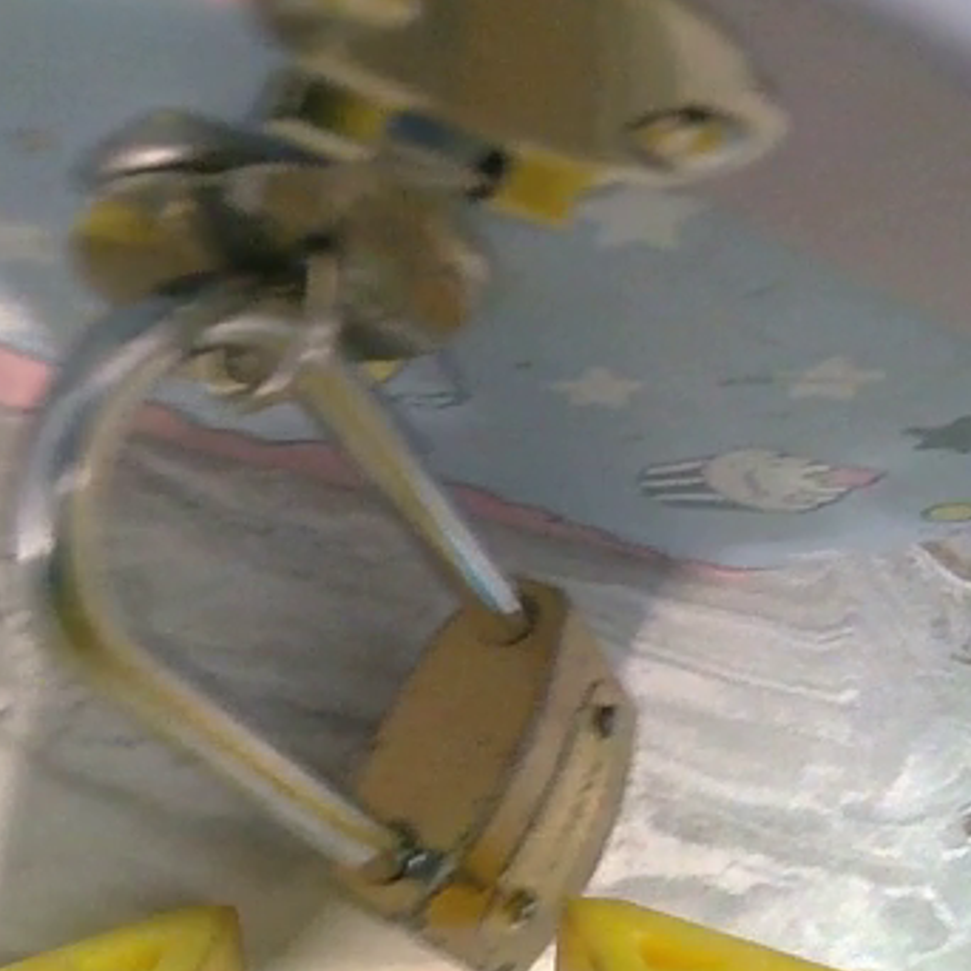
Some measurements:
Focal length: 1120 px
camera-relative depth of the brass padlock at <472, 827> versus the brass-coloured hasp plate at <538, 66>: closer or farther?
farther
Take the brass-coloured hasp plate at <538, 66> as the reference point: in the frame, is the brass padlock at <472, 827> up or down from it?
down
